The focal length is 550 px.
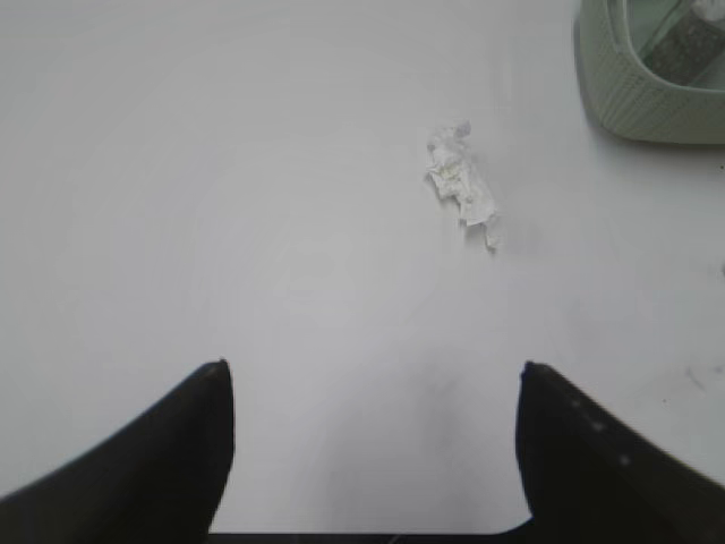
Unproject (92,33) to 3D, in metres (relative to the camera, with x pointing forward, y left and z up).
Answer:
(0.456, 0.222, 0.179)

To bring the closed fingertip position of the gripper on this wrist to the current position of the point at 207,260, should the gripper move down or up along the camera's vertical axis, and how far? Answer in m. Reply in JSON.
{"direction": "up", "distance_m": 0.028}

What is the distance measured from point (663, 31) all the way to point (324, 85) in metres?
0.255

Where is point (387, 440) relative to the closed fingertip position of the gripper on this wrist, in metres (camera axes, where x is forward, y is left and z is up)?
(0.250, -0.013, -0.091)

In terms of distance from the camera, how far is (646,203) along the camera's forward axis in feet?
1.357

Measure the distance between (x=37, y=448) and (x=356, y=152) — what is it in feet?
0.981

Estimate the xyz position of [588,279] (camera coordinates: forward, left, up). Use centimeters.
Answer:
(39.9, -15.9, -1.8)

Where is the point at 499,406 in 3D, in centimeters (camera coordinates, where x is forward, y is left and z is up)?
(37.5, -9.0, -10.3)

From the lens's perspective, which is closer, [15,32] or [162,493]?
[162,493]

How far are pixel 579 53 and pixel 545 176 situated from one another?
0.111 metres

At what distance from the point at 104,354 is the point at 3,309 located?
3.19 inches

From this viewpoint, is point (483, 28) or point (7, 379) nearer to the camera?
point (7, 379)

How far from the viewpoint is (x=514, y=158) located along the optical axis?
424mm

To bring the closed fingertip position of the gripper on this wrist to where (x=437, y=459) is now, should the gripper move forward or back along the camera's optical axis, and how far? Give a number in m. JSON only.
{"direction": "forward", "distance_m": 0.246}

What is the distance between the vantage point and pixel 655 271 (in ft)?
1.312

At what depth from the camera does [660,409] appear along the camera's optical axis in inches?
14.74

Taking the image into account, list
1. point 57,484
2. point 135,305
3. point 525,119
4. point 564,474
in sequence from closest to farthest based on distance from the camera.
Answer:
point 57,484 → point 564,474 → point 135,305 → point 525,119

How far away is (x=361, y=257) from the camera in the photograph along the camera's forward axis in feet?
1.326

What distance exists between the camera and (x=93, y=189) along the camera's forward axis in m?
0.420

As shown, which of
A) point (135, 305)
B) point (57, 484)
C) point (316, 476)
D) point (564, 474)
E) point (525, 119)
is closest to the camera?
point (57, 484)

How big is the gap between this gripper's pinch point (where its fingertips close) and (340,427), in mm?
266

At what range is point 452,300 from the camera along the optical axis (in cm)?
39.5

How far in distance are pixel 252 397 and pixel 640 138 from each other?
33.3 centimetres

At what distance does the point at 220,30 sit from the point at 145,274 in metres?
0.209

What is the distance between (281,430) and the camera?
1.220ft

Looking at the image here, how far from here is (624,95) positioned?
0.369m

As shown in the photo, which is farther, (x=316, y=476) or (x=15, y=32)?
(x=15, y=32)
